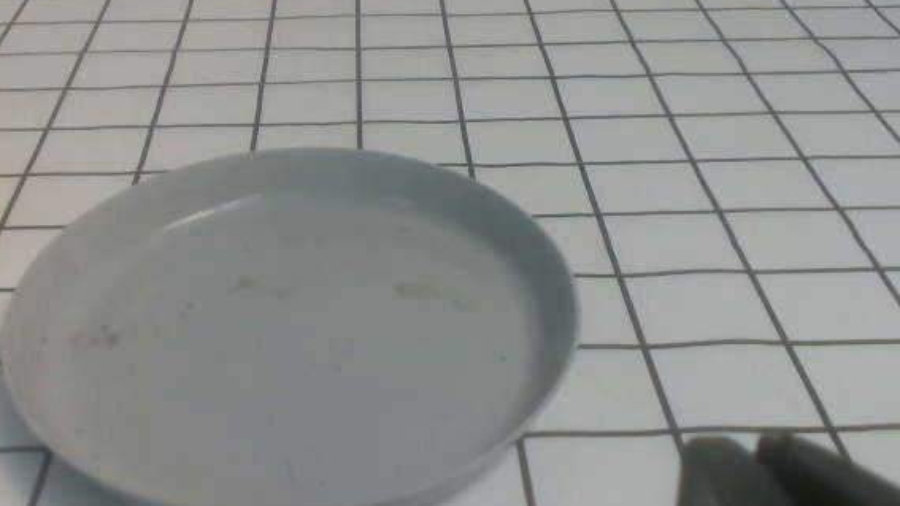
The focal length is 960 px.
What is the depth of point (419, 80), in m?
0.490
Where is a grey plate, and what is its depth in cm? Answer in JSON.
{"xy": [299, 340], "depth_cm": 33.9}
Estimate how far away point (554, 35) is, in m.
0.528
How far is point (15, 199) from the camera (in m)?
0.410
